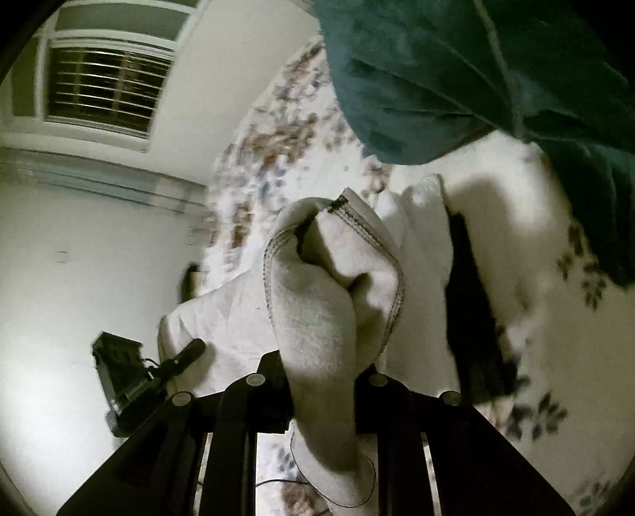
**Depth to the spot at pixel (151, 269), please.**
169 cm

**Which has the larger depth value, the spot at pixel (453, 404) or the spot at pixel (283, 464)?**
the spot at pixel (283, 464)

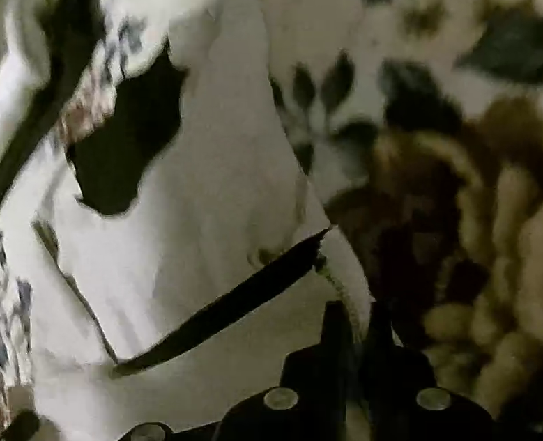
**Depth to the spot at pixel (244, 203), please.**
22 cm

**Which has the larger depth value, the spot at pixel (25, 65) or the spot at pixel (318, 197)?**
the spot at pixel (25, 65)

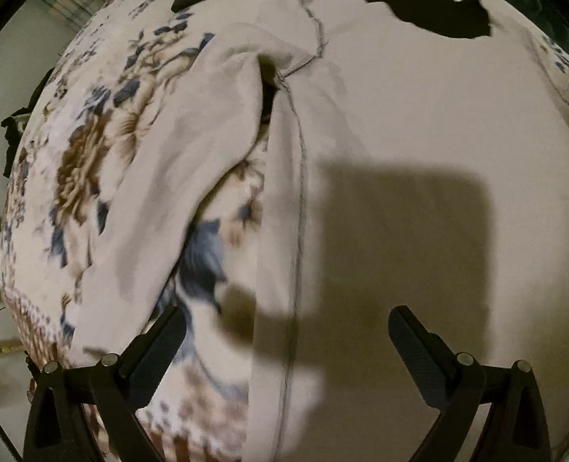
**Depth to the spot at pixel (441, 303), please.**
11 cm

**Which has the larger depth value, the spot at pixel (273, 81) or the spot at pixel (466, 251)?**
the spot at pixel (273, 81)

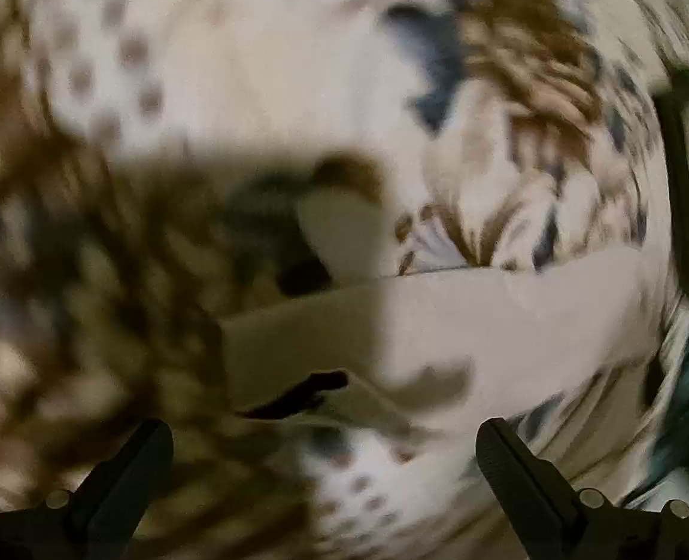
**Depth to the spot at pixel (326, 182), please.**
12 cm

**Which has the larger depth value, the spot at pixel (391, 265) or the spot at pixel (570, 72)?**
the spot at pixel (570, 72)

